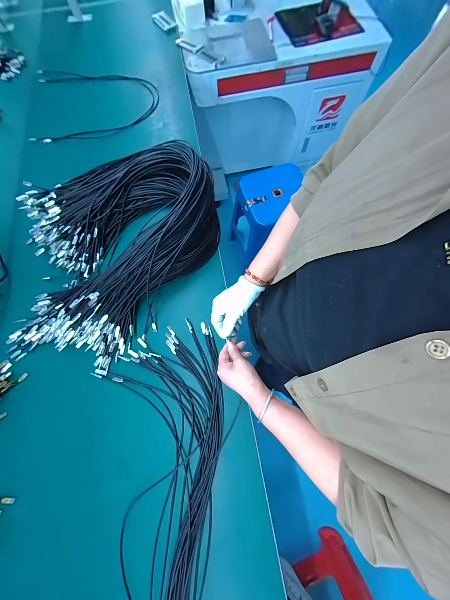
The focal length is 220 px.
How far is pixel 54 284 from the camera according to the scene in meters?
0.573

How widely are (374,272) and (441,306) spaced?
4.5 centimetres

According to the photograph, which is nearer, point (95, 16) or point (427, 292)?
point (427, 292)

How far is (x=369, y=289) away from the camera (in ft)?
0.549

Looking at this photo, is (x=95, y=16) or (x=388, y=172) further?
(x=95, y=16)

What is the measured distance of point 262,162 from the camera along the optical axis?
5.004 ft

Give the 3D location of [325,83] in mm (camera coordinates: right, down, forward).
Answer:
(436, -945, 956)

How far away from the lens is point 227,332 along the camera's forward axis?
42.4cm

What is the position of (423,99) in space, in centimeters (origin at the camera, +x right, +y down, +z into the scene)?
(13.6, -13.7, 15.0)

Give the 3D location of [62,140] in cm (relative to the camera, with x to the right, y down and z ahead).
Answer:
(-53.9, -52.9, 72.7)

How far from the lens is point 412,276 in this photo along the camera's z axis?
0.148m

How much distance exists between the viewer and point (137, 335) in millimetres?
529

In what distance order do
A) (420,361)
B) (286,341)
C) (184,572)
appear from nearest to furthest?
(420,361) < (286,341) < (184,572)

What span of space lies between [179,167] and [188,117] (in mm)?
402

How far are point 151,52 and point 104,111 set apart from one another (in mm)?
286

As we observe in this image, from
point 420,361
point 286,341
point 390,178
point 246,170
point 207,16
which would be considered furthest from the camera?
point 246,170

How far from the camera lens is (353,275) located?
179 mm

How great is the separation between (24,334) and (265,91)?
4.086ft

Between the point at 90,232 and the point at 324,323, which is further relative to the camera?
the point at 90,232

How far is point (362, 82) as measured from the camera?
3.296ft

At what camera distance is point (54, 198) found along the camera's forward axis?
0.561 meters

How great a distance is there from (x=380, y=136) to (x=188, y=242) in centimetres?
41.9

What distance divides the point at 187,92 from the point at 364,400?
1.122 m
